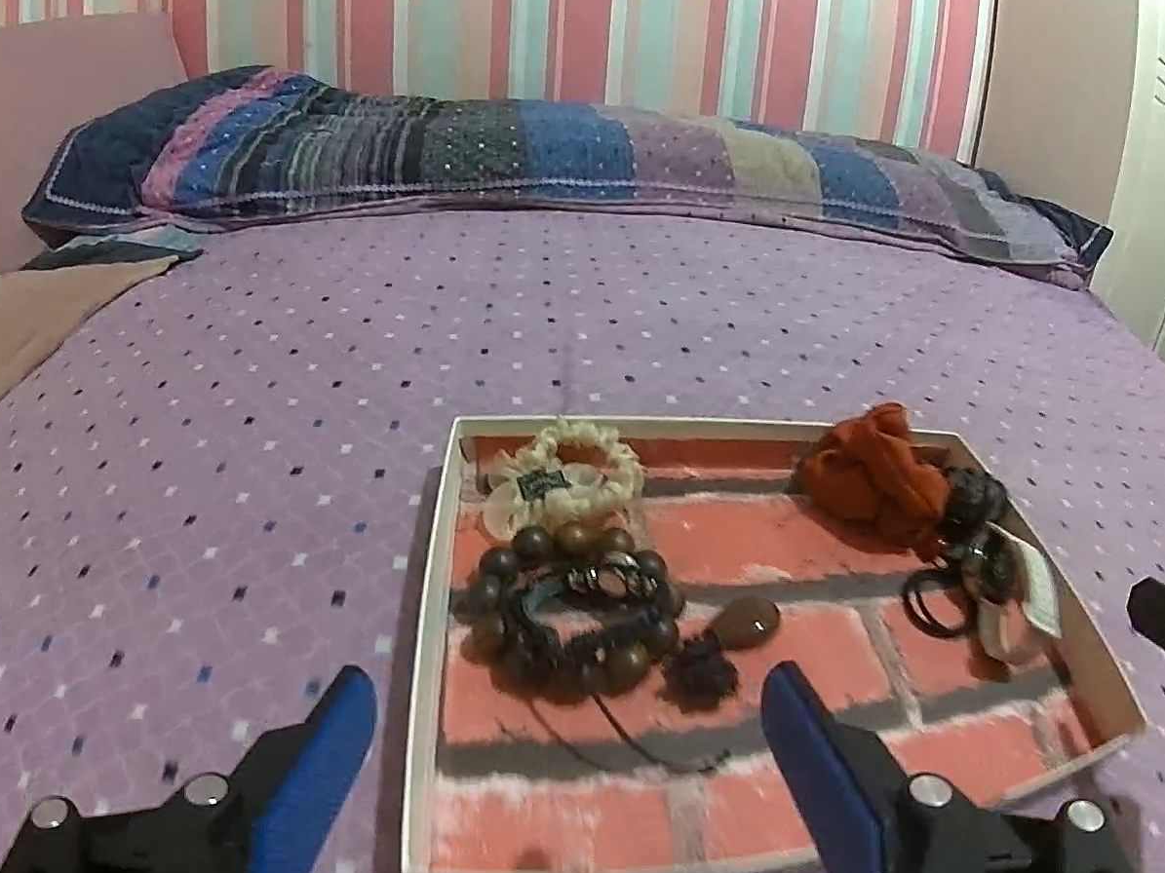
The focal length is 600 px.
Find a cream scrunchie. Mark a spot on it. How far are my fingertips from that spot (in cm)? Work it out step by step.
Where the fingertips would meet: at (562, 660), depth: about 13.1 cm
Cream scrunchie: at (527, 496), depth: about 30.3 cm
Ahead = object depth - fingertip depth = 30.3 - 13.1 = 17.2 cm
Right of the fingertips: about -1.8 cm
Down from the fingertips: about -3.9 cm
Straight-line distance = sqrt(ahead^2 + right^2 + down^2) = sqrt(17.2^2 + (-1.8)^2 + (-3.9)^2) = 17.7 cm
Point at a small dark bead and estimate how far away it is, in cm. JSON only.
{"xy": [533, 545], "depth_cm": 27.5}
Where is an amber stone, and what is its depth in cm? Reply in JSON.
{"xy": [750, 620], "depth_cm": 25.4}
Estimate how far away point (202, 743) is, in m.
0.197
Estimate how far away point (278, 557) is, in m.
0.282
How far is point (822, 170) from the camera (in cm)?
84.0
